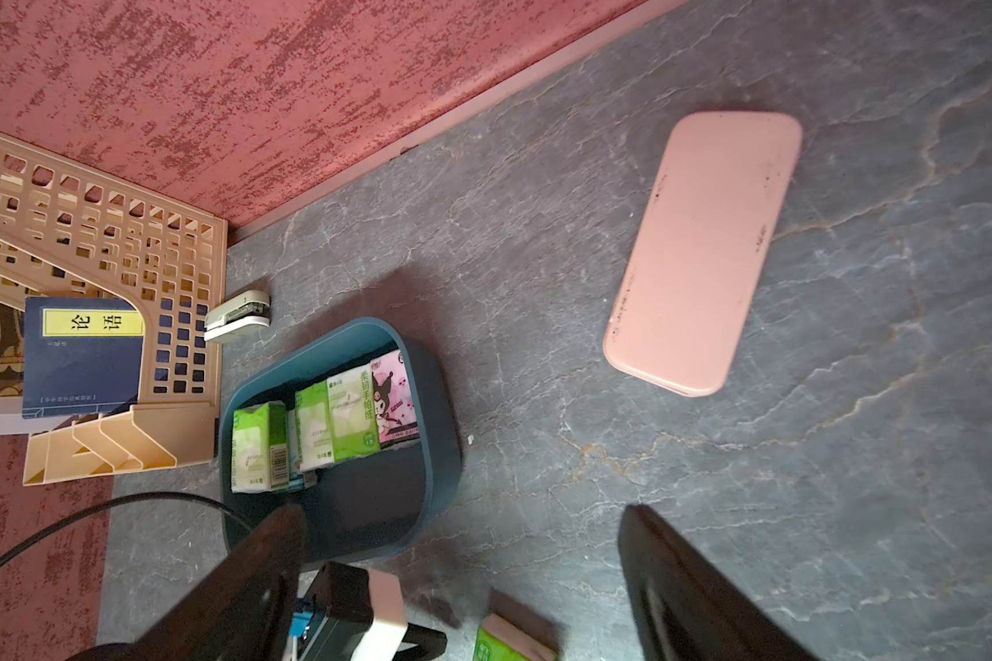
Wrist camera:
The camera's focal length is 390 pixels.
fingertip-to-green packet at x=350, y=386 lateral offset: 10 cm left
end effector tip to the pink packet at x=396, y=415 distance: 23 cm
the green packet at x=350, y=386 approach depth from the jaw tips: 23 cm
